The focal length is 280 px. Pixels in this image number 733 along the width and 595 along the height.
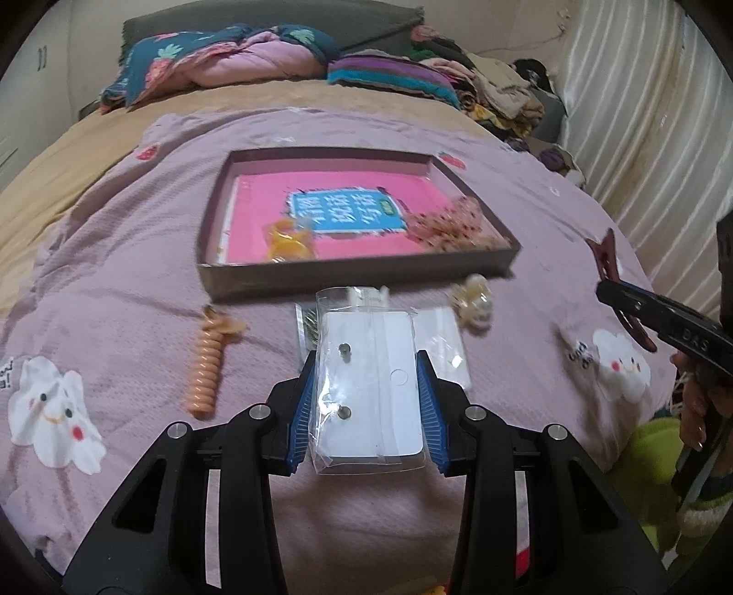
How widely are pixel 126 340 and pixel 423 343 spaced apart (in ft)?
0.751

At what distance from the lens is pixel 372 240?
278mm

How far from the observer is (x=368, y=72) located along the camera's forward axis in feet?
2.985

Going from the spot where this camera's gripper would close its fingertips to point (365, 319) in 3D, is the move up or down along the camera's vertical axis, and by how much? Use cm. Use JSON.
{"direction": "up", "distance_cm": 2.3}

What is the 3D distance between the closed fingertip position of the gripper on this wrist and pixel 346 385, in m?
0.027

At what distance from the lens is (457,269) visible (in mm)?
251

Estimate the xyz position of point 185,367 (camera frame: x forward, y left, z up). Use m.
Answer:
(0.161, 0.124, -0.052)

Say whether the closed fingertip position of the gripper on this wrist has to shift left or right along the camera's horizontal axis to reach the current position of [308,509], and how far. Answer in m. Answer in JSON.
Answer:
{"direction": "left", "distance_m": 0.032}

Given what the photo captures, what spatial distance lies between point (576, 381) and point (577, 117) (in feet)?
6.552

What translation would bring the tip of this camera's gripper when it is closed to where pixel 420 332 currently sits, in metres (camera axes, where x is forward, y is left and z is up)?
(0.075, -0.041, 0.004)

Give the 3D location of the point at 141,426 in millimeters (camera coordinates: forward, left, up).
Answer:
(126, 147, -89)

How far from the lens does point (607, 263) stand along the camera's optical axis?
0.156 m

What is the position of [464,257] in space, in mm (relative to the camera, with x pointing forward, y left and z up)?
(241, -89, 30)

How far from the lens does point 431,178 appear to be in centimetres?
40.5

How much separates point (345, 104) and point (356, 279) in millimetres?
724

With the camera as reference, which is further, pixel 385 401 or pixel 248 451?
pixel 385 401

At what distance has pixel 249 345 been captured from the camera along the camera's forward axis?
0.183 m

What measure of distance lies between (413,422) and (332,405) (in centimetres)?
3.1

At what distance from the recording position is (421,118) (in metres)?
0.724

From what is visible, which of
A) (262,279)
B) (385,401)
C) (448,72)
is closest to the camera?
(385,401)

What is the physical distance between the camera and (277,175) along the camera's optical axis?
13.52 inches

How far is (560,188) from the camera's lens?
0.550m

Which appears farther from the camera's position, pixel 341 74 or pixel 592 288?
pixel 341 74

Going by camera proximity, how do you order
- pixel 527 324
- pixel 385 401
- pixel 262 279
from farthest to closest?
pixel 527 324
pixel 262 279
pixel 385 401

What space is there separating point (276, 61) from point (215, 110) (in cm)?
56.5

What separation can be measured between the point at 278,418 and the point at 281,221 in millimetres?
214

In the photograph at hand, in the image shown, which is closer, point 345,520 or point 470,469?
point 470,469
